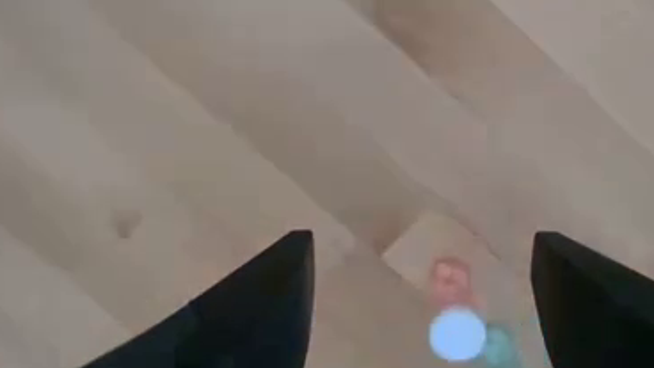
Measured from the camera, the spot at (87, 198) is 34.2 cm away.
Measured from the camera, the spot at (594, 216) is 30.0 cm away.
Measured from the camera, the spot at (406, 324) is 33.5 cm away.
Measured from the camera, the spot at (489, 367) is 32.9 cm away.
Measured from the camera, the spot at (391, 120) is 30.1 cm away.
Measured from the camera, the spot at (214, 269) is 34.3 cm away.
